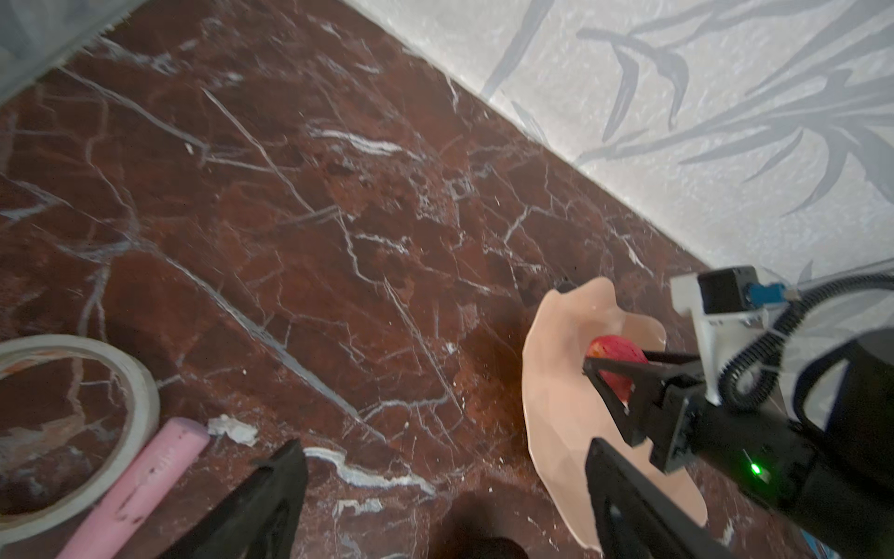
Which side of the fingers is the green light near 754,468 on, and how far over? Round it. 20cm right.
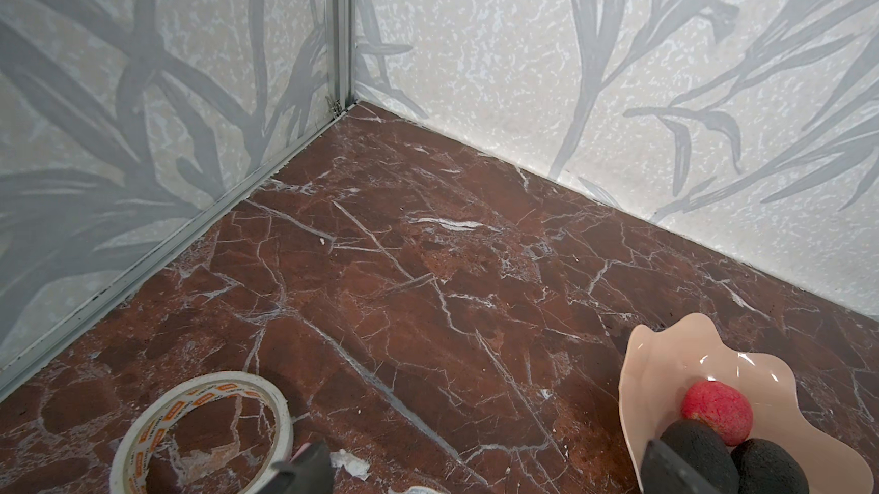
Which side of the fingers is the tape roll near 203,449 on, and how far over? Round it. 19cm left.
